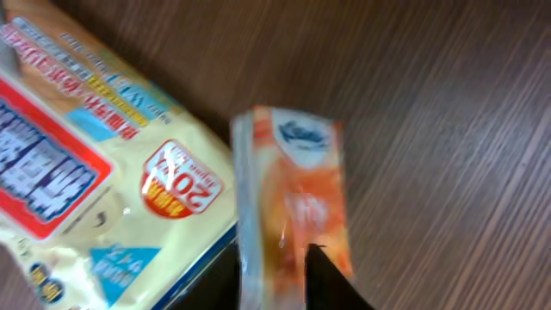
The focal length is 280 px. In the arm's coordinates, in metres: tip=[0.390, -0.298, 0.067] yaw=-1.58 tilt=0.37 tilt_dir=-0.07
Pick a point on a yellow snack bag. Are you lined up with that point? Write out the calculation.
Yellow snack bag: pixel (87, 189)
Spot straight below the gripper: (270, 205)
Error right in the picture ≈ -0.088 m
Error up in the picture ≈ 0.015 m
Picture right, in the arm's axes = (cos(yaw), sin(yaw)) = (cos(-1.58), sin(-1.58)) = (-0.009, -1.000)
Picture up, in the arm's axes = (-sin(yaw), cos(yaw)) = (1.000, -0.009)
Move = error right × picture right + error up × picture up = -0.088 × (-0.009, -1.000) + 0.015 × (1.000, -0.009) = (0.016, 0.088) m
New position = tip + move = (0.390, -0.298) + (0.016, 0.088) = (0.406, -0.210) m
Distance to move = √(0.016² + 0.088²) = 0.089 m
Lined up (within 0.02 m)? 0.089 ≥ 0.02, so no
